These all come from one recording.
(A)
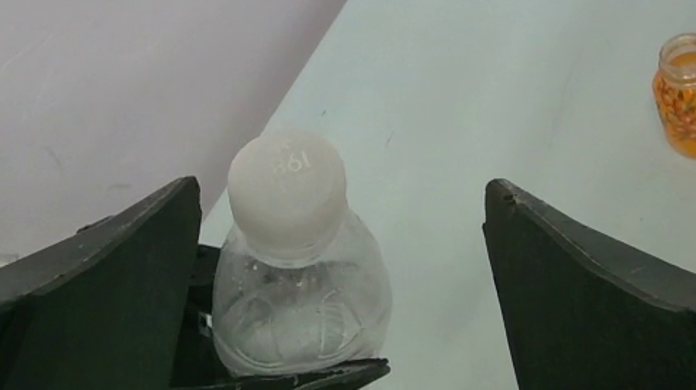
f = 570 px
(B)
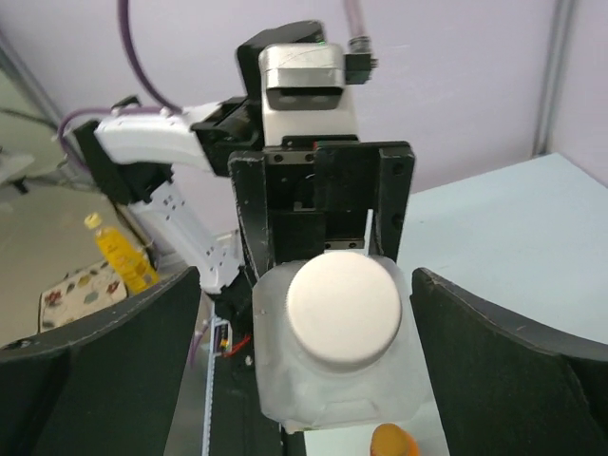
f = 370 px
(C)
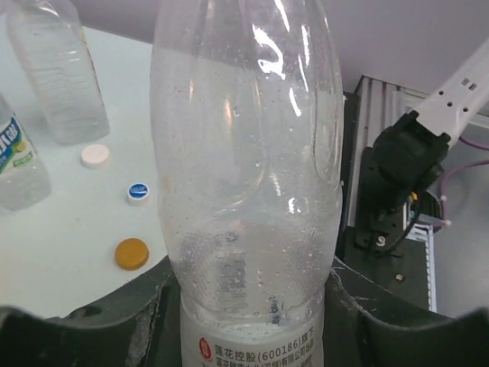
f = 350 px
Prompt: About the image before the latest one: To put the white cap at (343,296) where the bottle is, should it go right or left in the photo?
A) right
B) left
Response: B) left

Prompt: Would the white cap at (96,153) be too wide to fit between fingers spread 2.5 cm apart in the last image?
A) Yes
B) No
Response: A) Yes

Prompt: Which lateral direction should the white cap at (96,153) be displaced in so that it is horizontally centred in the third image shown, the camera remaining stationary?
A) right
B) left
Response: A) right

